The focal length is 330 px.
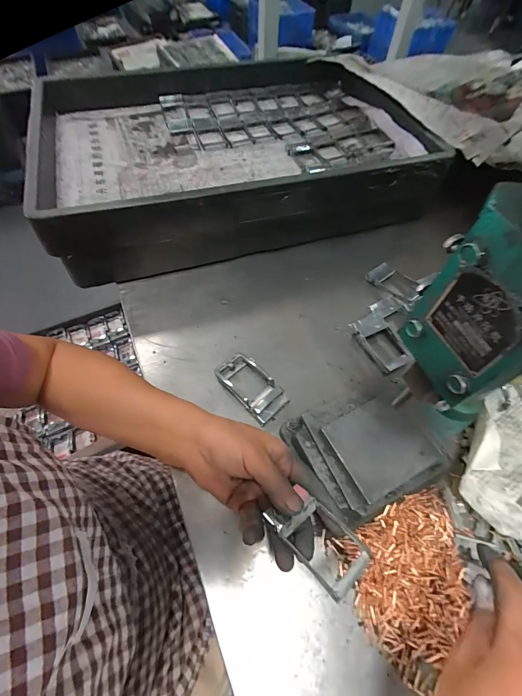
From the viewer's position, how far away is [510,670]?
0.163 metres

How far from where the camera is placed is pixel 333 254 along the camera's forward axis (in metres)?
0.485

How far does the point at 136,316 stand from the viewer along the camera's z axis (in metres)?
0.402

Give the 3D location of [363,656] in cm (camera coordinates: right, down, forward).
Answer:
(7.8, 23.5, 25.1)

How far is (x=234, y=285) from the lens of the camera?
428 mm

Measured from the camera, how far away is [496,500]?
0.298 meters

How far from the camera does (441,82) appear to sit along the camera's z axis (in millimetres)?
584

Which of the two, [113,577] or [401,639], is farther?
[113,577]

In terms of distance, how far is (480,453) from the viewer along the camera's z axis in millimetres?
290

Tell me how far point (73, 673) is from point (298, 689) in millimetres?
155

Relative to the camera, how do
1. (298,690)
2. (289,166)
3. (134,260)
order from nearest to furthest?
(298,690) < (134,260) < (289,166)

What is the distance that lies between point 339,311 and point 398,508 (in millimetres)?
231

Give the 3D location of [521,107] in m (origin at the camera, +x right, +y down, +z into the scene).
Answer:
(0.350, -0.323, 0.442)

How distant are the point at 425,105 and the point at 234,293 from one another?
372 mm

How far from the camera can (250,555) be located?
0.282 meters

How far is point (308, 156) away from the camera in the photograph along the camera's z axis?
0.500m

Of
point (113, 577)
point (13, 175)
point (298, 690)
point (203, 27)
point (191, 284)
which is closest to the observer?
point (298, 690)

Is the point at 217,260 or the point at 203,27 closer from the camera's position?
the point at 217,260

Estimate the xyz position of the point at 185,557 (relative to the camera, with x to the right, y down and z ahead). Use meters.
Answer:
(-0.104, 0.288, 0.453)

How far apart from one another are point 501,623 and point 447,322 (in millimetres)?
168

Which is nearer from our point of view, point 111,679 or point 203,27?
point 111,679

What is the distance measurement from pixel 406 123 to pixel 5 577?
633 mm

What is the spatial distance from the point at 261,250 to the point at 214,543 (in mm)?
354
